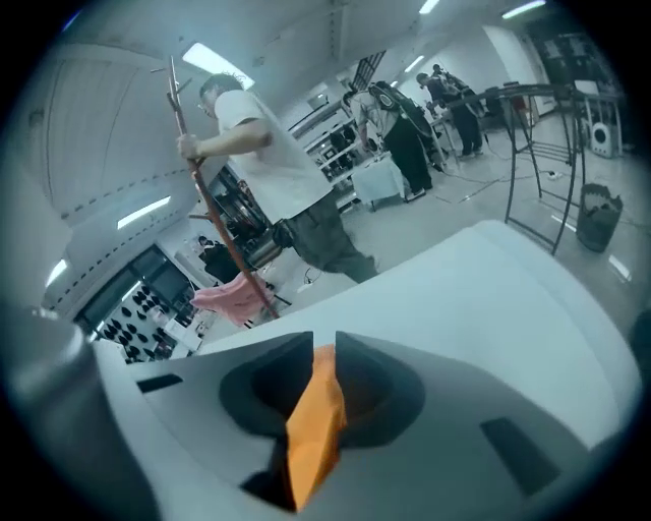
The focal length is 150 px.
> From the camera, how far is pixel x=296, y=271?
234.0 cm
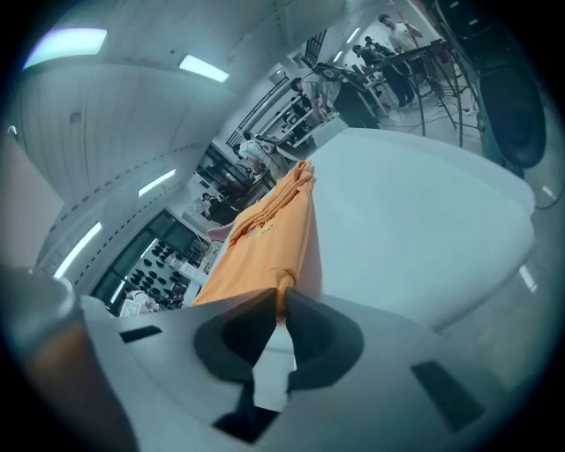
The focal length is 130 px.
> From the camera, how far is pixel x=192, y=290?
317.1 cm
